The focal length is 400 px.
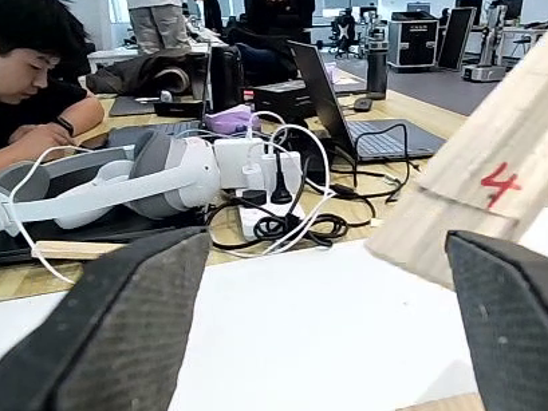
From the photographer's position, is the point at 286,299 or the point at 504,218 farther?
the point at 286,299

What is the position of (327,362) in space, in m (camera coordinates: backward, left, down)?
(-0.349, -0.047, 0.139)

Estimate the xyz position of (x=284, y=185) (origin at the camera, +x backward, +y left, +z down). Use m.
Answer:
(-0.614, -0.017, -0.030)

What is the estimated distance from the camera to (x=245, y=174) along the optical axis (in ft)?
2.052

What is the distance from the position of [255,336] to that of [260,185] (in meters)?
0.279

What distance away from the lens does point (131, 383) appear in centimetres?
6.9

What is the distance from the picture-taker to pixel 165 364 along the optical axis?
8.1 centimetres

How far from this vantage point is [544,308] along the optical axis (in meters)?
0.056

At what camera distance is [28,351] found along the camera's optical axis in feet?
0.192

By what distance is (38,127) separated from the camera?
1.031m

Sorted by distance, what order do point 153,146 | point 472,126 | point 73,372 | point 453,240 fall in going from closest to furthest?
1. point 73,372
2. point 453,240
3. point 472,126
4. point 153,146

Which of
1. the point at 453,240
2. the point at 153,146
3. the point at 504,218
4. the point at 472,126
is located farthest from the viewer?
the point at 153,146

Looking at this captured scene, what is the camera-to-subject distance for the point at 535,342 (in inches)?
2.21

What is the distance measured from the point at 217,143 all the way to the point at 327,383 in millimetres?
419

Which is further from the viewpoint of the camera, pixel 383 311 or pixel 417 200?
pixel 383 311

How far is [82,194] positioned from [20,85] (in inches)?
21.44

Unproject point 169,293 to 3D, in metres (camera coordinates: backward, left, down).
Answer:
(-0.082, 0.020, 0.017)

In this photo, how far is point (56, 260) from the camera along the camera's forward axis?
1.787ft

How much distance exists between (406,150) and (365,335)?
1.973ft

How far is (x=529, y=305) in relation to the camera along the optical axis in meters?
0.058

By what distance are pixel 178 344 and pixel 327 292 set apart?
1.213 ft

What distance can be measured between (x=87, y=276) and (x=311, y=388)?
0.966ft

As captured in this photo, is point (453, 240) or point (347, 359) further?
point (347, 359)
